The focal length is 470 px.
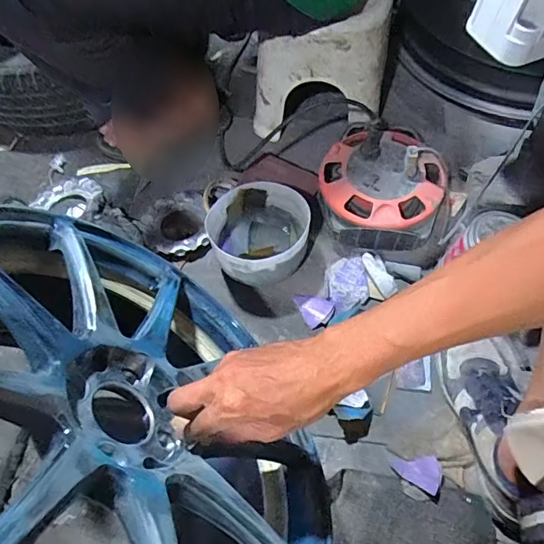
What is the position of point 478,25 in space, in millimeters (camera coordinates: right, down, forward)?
(243, -291, 550)

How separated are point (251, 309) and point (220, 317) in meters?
0.17

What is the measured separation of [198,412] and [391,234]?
1.473 feet

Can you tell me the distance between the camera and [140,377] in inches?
18.30

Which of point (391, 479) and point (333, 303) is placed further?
point (333, 303)

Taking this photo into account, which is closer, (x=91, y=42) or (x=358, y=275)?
(x=91, y=42)

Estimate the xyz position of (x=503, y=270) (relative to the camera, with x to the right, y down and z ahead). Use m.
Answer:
(0.157, -0.001, 0.318)

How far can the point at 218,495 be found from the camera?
0.38 meters

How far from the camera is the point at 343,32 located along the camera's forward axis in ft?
2.31

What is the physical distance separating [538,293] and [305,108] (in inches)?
25.93

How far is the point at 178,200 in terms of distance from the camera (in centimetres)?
83.3

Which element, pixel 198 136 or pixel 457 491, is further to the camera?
pixel 198 136

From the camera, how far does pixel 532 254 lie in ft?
1.02

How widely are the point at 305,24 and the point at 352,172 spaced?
225 mm

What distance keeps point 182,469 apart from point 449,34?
85.6 cm

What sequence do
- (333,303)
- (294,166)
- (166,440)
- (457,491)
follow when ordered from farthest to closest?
(294,166) > (333,303) > (457,491) > (166,440)

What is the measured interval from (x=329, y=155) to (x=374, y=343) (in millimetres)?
478

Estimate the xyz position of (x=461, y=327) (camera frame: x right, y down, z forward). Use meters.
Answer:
(0.134, 0.039, 0.330)

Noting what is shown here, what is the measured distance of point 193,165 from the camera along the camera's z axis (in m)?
0.92

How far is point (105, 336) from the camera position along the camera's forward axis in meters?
0.43

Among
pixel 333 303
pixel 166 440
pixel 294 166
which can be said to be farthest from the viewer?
pixel 294 166

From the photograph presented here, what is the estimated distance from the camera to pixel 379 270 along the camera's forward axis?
2.432 feet

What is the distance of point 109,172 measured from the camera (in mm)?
874
